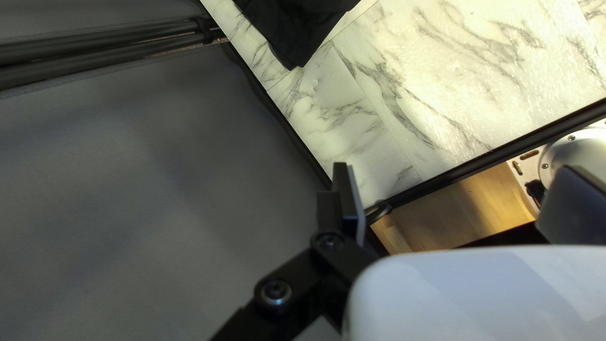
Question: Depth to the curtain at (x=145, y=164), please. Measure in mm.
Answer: 441 millimeters

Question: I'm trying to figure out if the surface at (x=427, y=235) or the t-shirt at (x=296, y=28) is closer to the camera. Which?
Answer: the t-shirt at (x=296, y=28)

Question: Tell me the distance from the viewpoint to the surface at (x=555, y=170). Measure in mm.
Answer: 140 millimeters

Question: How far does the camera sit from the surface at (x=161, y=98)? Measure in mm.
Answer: 508 millimeters

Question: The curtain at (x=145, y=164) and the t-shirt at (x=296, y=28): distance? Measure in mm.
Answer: 329 millimeters

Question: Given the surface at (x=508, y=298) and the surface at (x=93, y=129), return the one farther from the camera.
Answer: the surface at (x=93, y=129)

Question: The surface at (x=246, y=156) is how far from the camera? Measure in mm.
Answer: 581 millimeters

